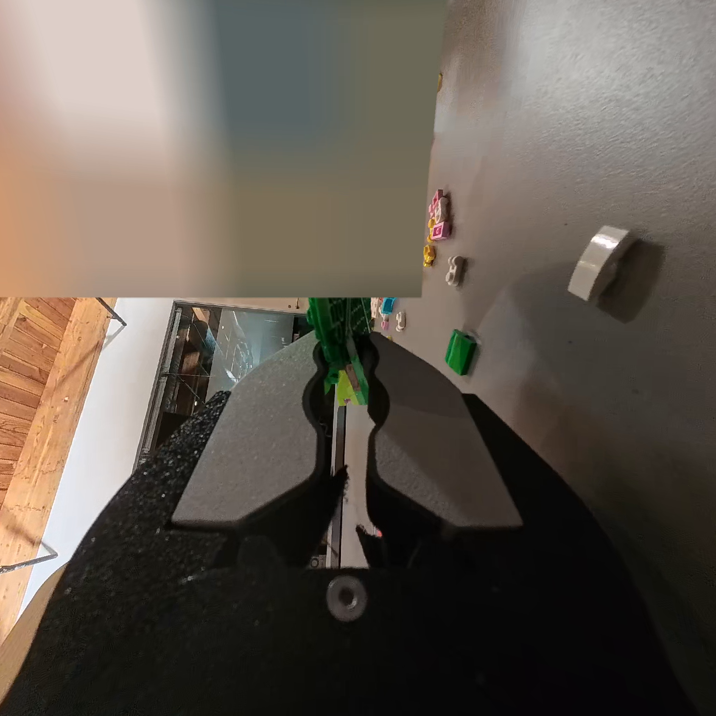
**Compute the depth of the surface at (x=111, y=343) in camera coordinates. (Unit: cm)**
383.1 cm

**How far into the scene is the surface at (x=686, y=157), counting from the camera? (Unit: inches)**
2.9 in

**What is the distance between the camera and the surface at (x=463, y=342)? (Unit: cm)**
15.1 cm

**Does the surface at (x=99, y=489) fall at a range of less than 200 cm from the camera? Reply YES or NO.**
NO

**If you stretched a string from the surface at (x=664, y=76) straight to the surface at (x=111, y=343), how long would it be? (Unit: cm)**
476.0 cm

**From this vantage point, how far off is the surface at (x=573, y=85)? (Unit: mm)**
106 mm

